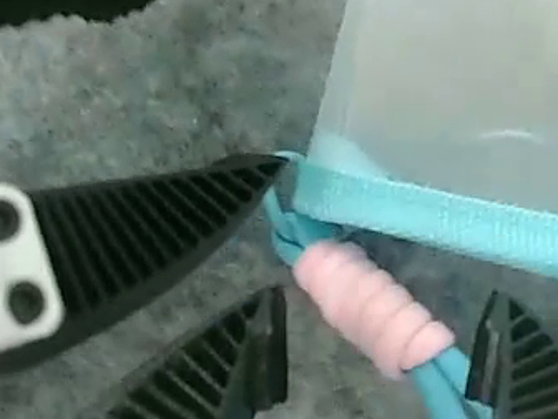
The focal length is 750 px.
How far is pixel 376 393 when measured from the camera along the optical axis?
6.81 inches

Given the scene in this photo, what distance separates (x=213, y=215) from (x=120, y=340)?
0.06m

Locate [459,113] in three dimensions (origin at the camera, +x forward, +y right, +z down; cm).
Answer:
(16.7, 4.1, -2.2)

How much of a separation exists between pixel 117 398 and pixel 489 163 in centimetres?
10.2

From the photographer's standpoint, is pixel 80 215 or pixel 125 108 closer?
pixel 80 215

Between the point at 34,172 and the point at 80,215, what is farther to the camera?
the point at 34,172

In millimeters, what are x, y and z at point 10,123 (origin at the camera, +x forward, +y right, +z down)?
(179, -61, -20)

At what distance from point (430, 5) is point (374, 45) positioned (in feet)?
0.05

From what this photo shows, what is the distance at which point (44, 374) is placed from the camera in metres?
0.18

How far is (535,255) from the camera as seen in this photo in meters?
0.14

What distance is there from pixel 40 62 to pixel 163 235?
0.244 ft

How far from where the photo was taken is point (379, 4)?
0.550 feet

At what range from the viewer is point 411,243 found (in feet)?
0.56

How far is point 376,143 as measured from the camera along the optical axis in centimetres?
17.0

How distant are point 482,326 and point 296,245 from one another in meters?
0.05

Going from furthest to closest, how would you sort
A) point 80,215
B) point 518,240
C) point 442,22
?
point 442,22, point 518,240, point 80,215

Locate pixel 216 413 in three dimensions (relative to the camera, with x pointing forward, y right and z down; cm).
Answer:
(10.0, -0.8, 2.7)

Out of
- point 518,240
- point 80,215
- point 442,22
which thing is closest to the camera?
point 80,215

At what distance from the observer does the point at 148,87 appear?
175 millimetres

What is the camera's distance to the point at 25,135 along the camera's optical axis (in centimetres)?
17.9

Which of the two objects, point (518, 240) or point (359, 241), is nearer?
point (518, 240)

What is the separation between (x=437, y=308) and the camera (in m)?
0.17
